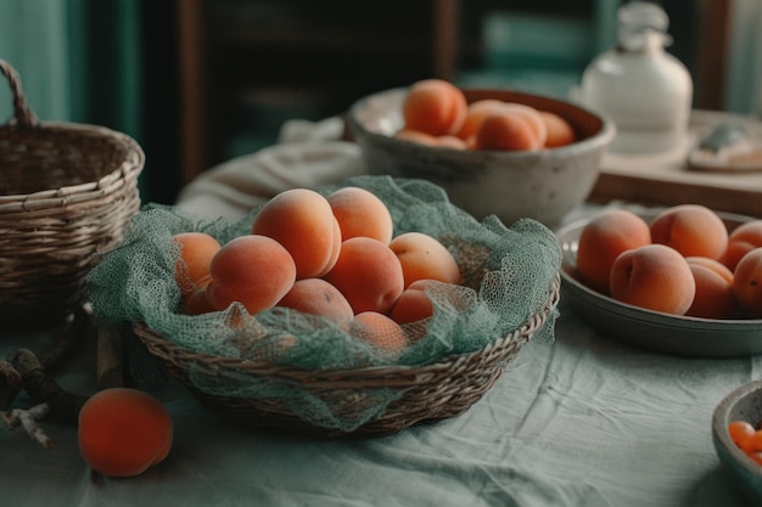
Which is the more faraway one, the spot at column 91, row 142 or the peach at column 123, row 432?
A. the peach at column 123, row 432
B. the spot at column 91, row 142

B. the spot at column 91, row 142

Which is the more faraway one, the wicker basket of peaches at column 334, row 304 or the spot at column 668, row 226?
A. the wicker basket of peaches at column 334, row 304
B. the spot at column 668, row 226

B. the spot at column 668, row 226

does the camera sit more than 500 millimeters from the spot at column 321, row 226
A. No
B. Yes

B. Yes

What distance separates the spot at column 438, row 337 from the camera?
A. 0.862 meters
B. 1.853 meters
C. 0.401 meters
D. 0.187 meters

A. 0.862 meters

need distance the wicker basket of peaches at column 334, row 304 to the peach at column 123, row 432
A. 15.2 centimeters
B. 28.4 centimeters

A. 15.2 centimeters

